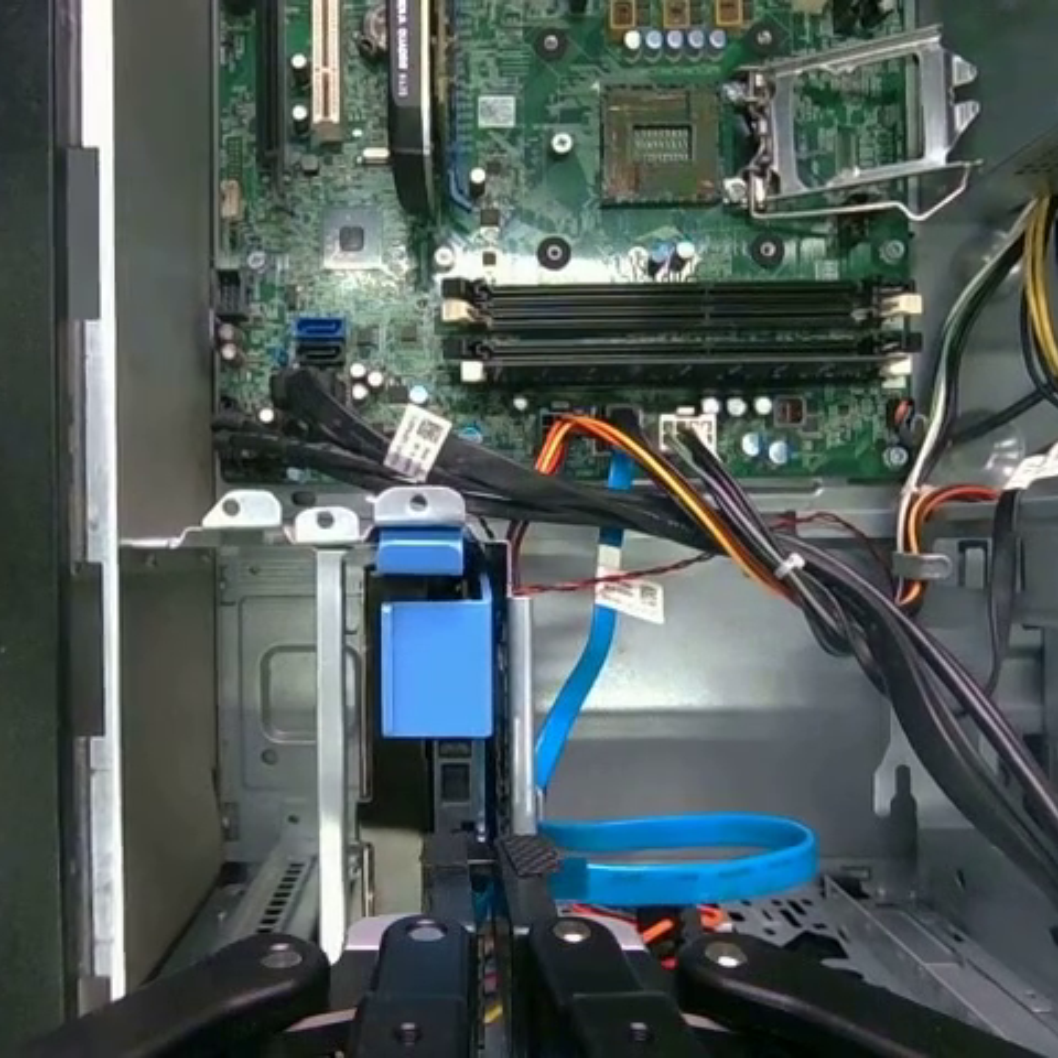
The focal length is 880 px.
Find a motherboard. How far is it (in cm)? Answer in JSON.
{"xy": [492, 221], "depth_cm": 30.9}
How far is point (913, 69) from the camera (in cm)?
29.3
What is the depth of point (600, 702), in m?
0.326
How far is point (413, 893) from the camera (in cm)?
17.3
